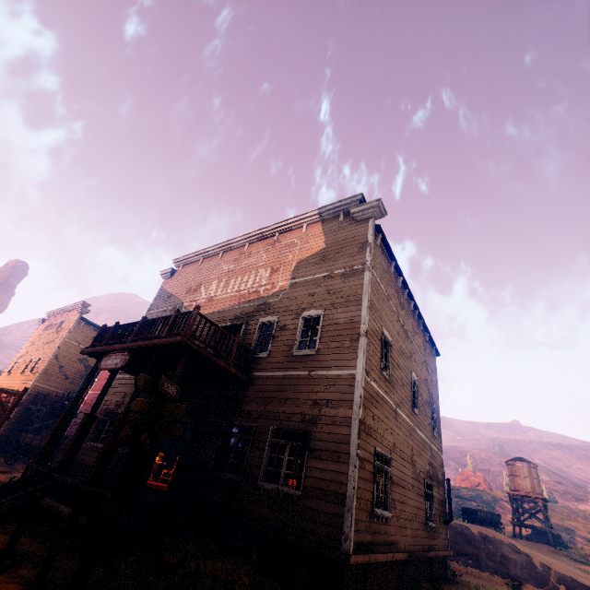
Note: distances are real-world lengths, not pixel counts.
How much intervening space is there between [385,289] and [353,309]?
8.97 feet

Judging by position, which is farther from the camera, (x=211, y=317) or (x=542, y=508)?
(x=542, y=508)

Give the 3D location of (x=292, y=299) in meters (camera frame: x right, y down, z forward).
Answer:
(-0.09, 0.16, 11.69)

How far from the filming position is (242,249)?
16.1 metres

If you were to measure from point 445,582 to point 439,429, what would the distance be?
6.41 metres

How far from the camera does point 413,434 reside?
11.9 m

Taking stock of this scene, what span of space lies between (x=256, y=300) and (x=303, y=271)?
2.44m

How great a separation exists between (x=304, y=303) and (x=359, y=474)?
19.0 ft

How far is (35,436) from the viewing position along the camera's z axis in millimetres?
17422

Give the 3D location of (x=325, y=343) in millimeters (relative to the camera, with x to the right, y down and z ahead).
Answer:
(1006, 1577, 9609)

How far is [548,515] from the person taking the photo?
2631cm

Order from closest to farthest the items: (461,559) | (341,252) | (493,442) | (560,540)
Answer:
(341,252) < (461,559) < (560,540) < (493,442)

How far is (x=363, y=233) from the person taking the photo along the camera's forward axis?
11656 millimetres

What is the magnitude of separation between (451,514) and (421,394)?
5.71m

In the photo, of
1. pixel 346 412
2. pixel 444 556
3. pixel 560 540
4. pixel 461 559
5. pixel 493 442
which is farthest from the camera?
pixel 493 442

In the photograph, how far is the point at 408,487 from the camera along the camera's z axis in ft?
33.9

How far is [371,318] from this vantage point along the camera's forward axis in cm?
988

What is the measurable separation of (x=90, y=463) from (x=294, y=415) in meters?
10.1

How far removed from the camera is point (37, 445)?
17.1 m

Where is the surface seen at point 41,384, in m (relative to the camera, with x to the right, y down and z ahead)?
(-20.92, 7.40, 24.30)

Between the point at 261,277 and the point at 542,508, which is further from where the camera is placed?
the point at 542,508

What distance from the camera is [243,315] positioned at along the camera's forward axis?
12719mm

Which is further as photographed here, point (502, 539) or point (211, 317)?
point (502, 539)
